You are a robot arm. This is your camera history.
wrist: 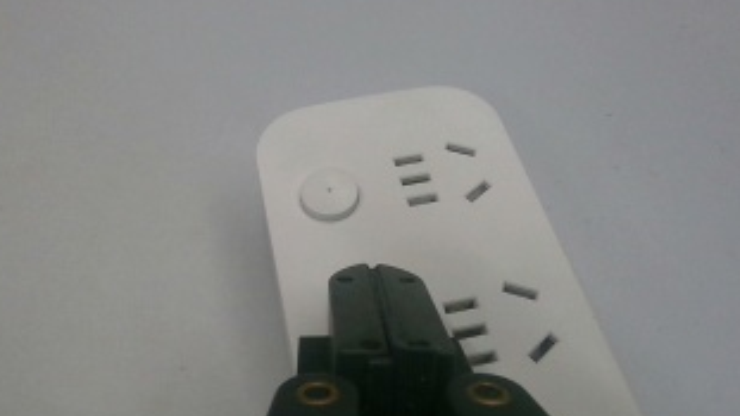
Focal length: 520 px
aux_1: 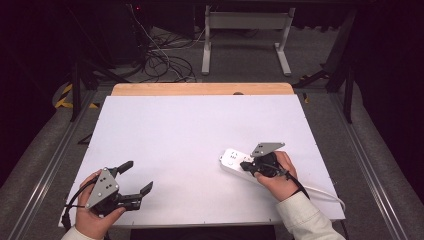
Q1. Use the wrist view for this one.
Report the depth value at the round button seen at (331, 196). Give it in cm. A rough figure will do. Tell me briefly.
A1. The estimated depth of the round button seen at (331, 196) from the camera is 13cm.

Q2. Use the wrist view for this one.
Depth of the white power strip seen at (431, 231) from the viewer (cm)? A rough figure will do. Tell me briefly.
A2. The depth of the white power strip seen at (431, 231) is 12cm.

